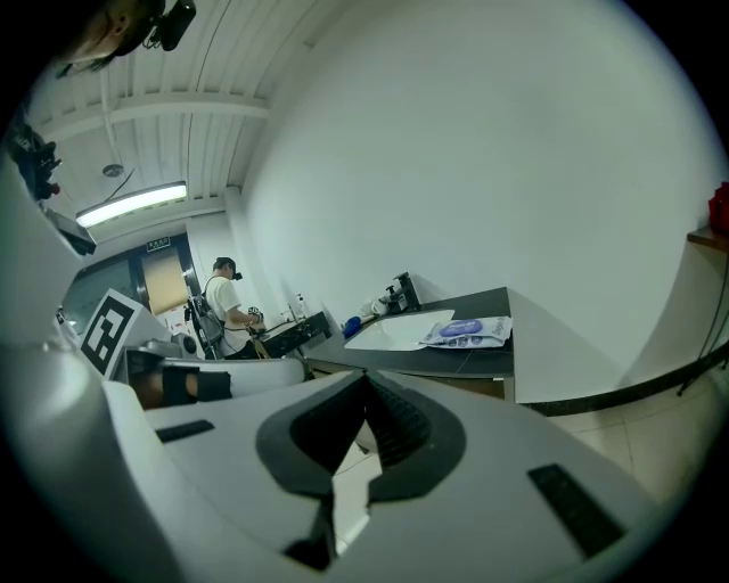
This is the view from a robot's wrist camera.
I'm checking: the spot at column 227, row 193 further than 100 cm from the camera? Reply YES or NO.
YES
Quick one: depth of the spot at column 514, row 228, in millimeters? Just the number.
461
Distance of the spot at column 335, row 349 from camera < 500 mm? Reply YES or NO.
NO
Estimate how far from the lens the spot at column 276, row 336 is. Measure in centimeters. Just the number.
103
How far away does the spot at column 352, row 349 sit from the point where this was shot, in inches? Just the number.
25
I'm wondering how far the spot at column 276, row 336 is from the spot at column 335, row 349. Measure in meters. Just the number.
0.57
